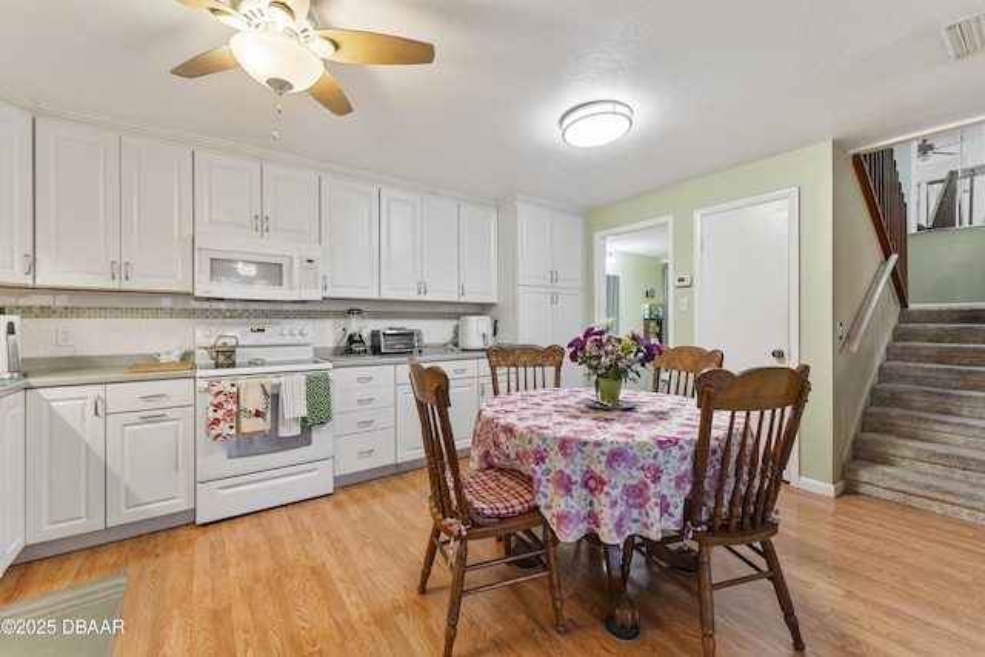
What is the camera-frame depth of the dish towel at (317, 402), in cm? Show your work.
Edge pixels: (316, 372), (316, 426)
Actual span across the line of sight ≈ 35.8 cm
Span in pixels = 426 - 372 = 54 px
Focal length ≈ 420 px
Distance = focal length × actual span / span in pixels = 420 × 35.8 / 54 = 278.4 cm
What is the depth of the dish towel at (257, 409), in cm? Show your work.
Edge pixels: (255, 377), (254, 434)
Actual span across the line of sight ≈ 34.7 cm
Span in pixels = √((255 - 254)² + (434 - 377)²) = 57 px
Distance = focal length × actual span / span in pixels = 420 × 34.7 / 57 = 255.7 cm
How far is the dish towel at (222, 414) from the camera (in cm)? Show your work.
Edge pixels: (222, 379), (222, 440)
Actual span across the line of sight ≈ 35.8 cm
Span in pixels = 440 - 379 = 61 px
Distance = focal length × actual span / span in pixels = 420 × 35.8 / 61 = 246.5 cm
